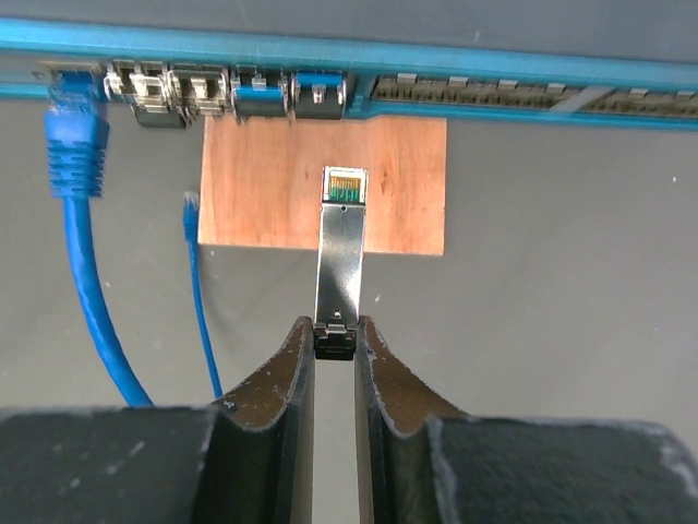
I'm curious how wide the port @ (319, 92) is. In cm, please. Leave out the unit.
1.3
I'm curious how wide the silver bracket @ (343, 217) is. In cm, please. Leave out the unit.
1.3
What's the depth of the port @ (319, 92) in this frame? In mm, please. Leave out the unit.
103
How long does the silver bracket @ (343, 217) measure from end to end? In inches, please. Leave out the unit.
2.3
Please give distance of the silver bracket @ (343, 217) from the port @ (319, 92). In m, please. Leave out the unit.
0.038
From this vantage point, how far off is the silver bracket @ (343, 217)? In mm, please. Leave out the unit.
129
